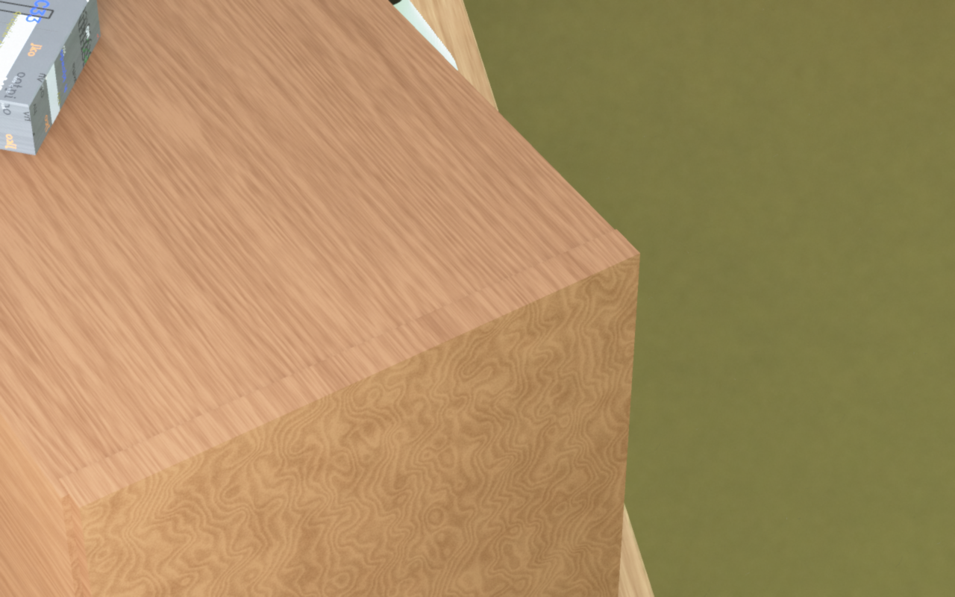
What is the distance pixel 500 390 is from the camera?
47.43 inches

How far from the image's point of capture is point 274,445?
3.747 ft

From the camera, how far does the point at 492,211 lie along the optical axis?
1.219 meters

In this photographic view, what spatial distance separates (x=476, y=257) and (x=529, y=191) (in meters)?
0.047

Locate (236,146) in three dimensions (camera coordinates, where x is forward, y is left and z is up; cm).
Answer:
(124.8, 10.5, 6.6)

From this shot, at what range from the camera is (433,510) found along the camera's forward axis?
1231 millimetres

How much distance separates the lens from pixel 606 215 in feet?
10.631

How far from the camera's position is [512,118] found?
335.8 cm

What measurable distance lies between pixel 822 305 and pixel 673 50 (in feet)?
1.508

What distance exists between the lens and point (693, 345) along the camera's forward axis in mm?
3093

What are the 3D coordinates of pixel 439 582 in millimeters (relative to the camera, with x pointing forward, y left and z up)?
(1268, 17, -126)

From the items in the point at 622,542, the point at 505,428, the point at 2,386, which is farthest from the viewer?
the point at 622,542

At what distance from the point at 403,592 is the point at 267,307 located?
0.158 m

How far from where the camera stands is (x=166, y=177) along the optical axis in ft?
4.045

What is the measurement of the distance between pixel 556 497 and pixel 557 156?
205.0 centimetres

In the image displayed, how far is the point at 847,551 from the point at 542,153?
672 mm

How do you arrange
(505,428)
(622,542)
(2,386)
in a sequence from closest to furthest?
1. (2,386)
2. (505,428)
3. (622,542)

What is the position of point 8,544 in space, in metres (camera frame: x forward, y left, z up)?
(1.210, 0.199, -0.104)

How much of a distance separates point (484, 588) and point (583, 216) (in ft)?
0.612

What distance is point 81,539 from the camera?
3.655 feet

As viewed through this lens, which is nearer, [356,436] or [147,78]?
[356,436]

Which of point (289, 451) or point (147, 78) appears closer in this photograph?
point (289, 451)
